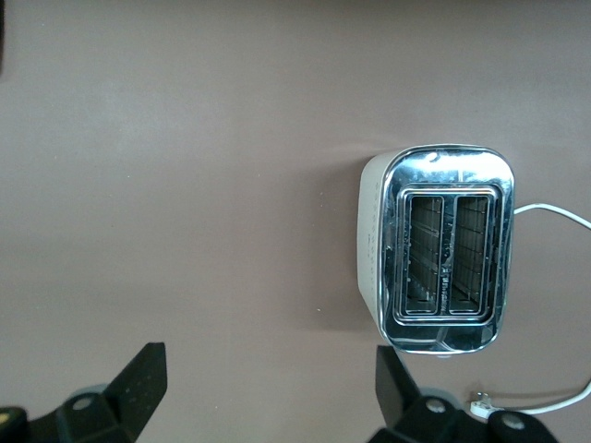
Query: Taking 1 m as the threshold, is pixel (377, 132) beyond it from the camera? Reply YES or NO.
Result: NO
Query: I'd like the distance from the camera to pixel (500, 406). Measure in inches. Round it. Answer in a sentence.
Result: Pixel (500, 406) appears at a camera distance of 25 in.
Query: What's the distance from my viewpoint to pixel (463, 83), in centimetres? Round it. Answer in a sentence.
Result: In this image, the depth of pixel (463, 83) is roughly 56 cm.
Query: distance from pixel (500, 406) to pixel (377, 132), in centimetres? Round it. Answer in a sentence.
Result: A straight line from pixel (500, 406) to pixel (377, 132) would be 53 cm long.
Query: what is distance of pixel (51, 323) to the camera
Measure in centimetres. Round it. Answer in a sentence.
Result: Pixel (51, 323) appears at a camera distance of 61 cm.
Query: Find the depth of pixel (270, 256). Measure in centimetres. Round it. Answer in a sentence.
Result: The z-distance from the camera to pixel (270, 256) is 60 cm.
